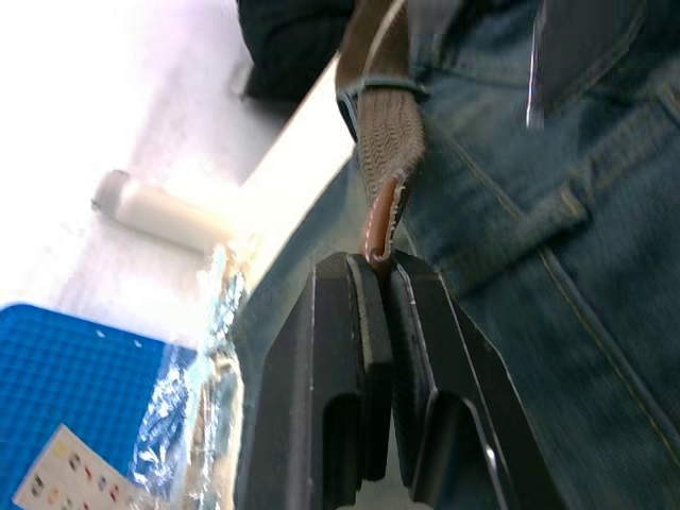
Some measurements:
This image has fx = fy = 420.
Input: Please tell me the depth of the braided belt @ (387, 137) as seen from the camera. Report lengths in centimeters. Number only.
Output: 13.0
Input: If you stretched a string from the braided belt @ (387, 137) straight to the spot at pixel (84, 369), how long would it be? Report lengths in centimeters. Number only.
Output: 44.9
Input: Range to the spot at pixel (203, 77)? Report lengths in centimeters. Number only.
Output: 82.9
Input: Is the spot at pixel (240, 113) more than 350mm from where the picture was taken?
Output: yes
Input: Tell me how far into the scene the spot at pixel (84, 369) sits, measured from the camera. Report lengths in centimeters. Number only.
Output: 43.9
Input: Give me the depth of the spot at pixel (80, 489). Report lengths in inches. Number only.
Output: 15.2
